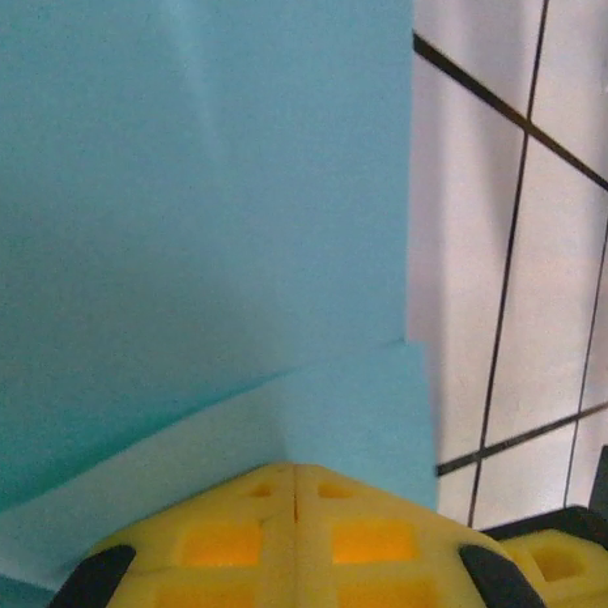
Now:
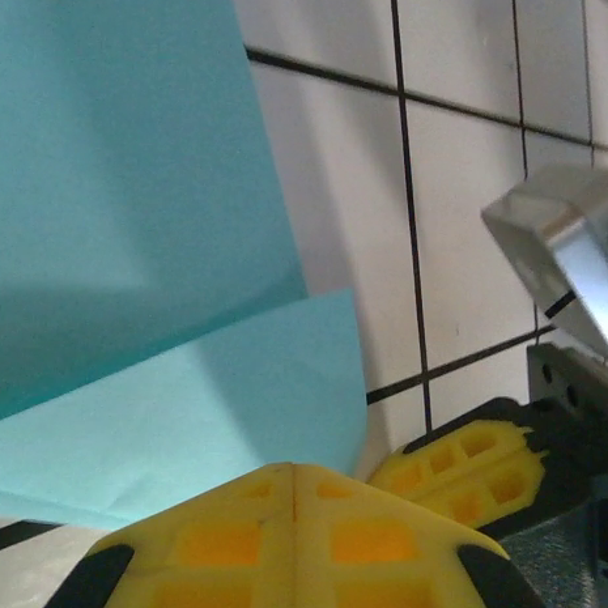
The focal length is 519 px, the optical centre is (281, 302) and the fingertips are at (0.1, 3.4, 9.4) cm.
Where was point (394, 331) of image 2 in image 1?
[465, 397]
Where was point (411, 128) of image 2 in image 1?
[527, 165]
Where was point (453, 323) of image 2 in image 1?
[516, 396]
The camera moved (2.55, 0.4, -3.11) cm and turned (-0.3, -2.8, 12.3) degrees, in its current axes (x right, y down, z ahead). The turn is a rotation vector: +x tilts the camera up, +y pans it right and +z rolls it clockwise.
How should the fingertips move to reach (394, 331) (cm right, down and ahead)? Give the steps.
In image 1: (465, 397)
Lens distortion: small
Corrected for the turn = (465, 397) rotated by (0.3, 2.8, -12.3) degrees = (510, 351)
Parallax in x = 510 - 394 = 116 px
Pixels from centre = 510 - 281 = 229 px
Depth = (focal length * move right - pixels from centre * move ahead) / parallax = (519 * 2.55 - 229 * (-3.11)) / 116 = (1323.45 - (-712.19)) / 116 = 2035.64 / 116 = 17.5 cm
Right of the camera = (x - centre x) * depth / focal length = (394 - 281) * 17.5 / 519 = 3.8 cm
Down from the camera = (y - centre y) * depth / focal length = (331 - 302) * 17.5 / 519 = 1.0 cm
From the fingertips = (right, down, depth) - fingertips = (3.8, 1.0, 17.5) - (0.1, 3.4, 9.4) = (3.7, -2.4, 8.1) cm
Between the fingers? no
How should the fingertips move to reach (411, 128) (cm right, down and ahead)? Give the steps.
In image 1: (527, 165)
Lens distortion: small
Corrected for the turn = (527, 165) rotated by (0.3, 2.8, -12.3) degrees = (523, 106)
Parallax in x = 523 - 411 = 112 px
Pixels from centre = 523 - 281 = 242 px
Depth = (focal length * move right - pixels from centre * move ahead) / parallax = (519 * 2.55 - 242 * (-3.11)) / 112 = (1323.45 - (-752.62)) / 112 = 2076.07 / 112 = 18.5 cm
Right of the camera = (x - centre x) * depth / focal length = (411 - 281) * 18.5 / 519 = 4.6 cm
Down from the camera = (y - centre y) * depth / focal length = (128 - 302) * 18.5 / 519 = -6.2 cm
From the fingertips = (right, down, depth) - fingertips = (4.6, -6.2, 18.5) - (0.1, 3.4, 9.4) = (4.5, -9.6, 9.1) cm
Between the fingers? no
